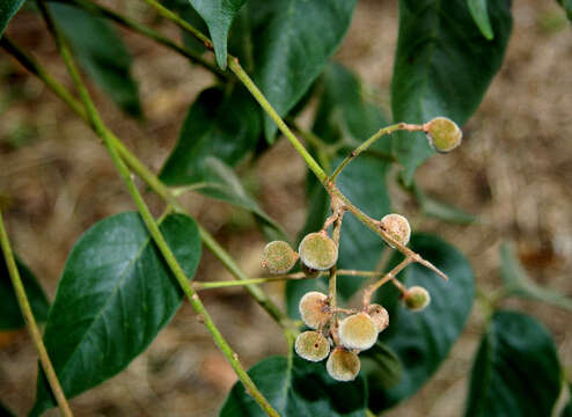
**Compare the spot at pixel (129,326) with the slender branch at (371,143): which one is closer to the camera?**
slender branch at (371,143)

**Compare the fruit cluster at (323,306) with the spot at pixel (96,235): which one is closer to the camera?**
fruit cluster at (323,306)

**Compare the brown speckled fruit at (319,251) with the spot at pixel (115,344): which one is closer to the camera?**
brown speckled fruit at (319,251)

